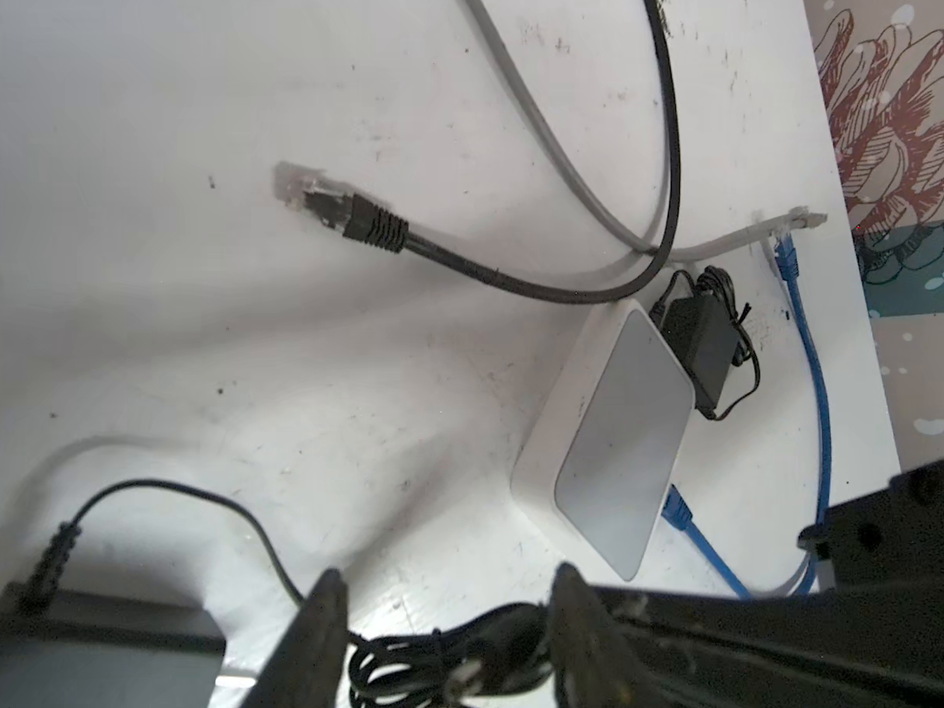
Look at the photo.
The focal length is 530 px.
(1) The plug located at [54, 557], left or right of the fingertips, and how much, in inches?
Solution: 3.7 inches to the left or so.
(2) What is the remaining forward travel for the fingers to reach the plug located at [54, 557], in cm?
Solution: 2.6 centimetres from the fingertips.
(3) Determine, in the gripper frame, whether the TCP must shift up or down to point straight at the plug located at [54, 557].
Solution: Shift down.
